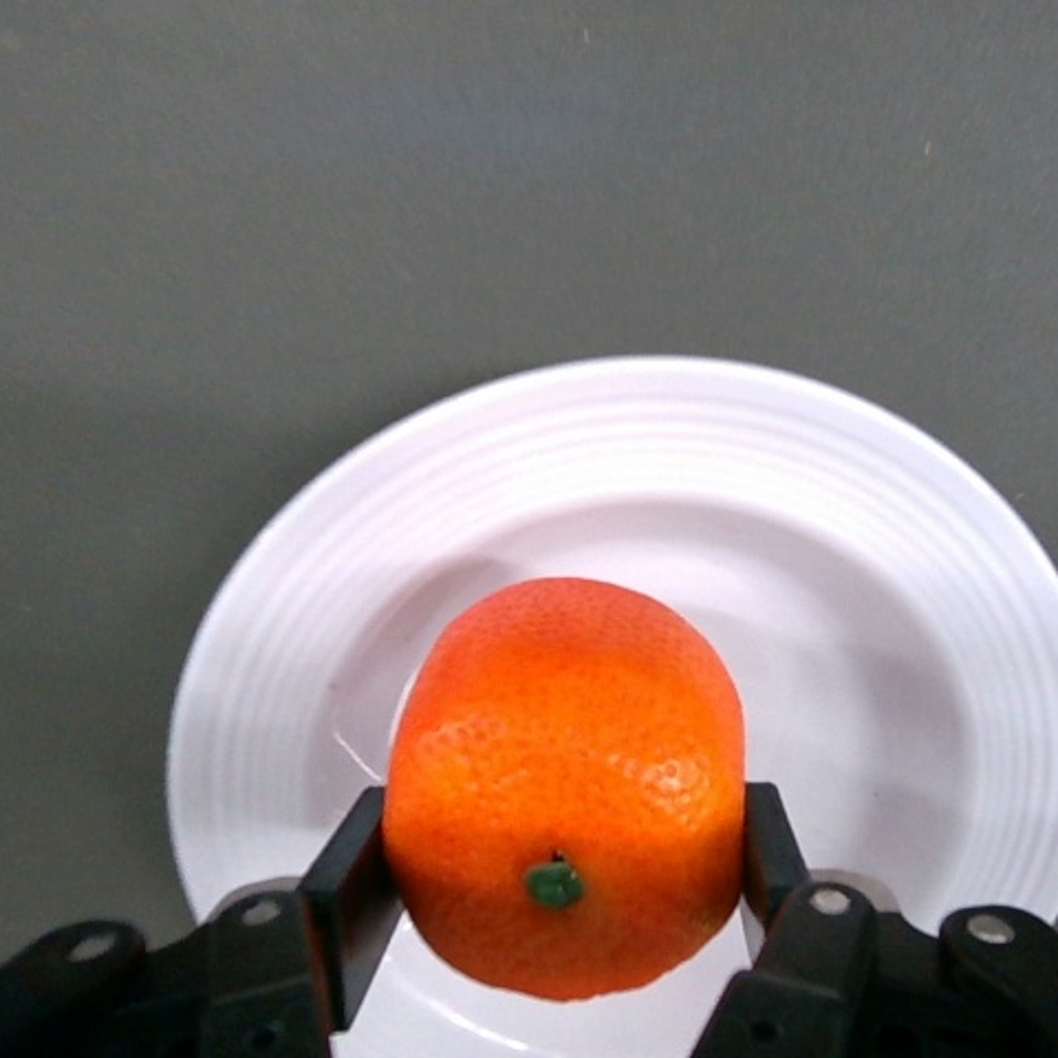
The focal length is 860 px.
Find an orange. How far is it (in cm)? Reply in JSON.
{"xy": [563, 794], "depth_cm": 12.9}
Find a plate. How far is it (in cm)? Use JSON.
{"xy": [891, 618], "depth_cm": 20.5}
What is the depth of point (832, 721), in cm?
22.7
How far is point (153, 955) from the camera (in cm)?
11.1
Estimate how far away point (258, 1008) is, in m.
0.088
